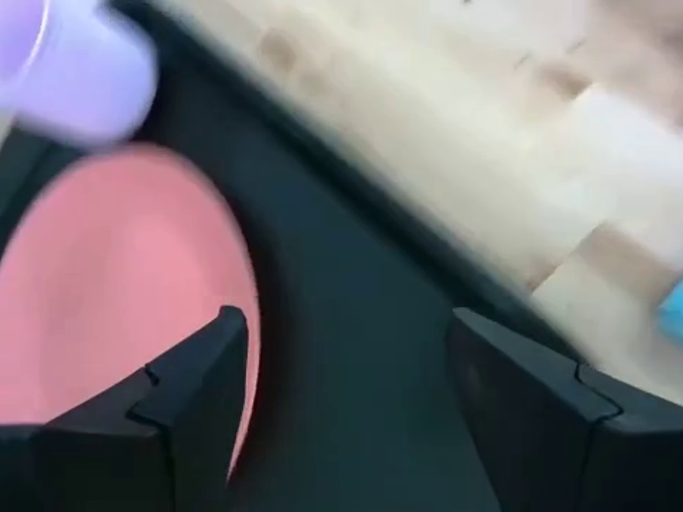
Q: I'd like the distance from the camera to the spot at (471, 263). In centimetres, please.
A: About 21.7 cm from the camera.
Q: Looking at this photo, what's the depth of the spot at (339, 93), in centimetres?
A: It's 27.4 cm away.
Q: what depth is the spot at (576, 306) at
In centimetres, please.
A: The spot at (576, 306) sits about 21.7 cm away.
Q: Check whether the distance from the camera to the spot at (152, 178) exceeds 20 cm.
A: Yes.
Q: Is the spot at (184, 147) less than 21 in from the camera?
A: Yes.
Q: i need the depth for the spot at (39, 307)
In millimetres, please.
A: About 339 mm.
